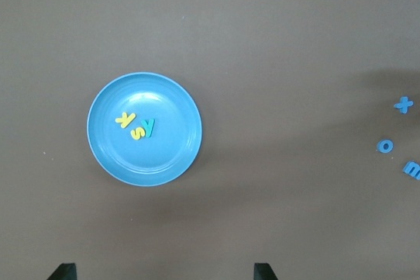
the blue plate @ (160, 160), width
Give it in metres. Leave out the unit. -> 0.197
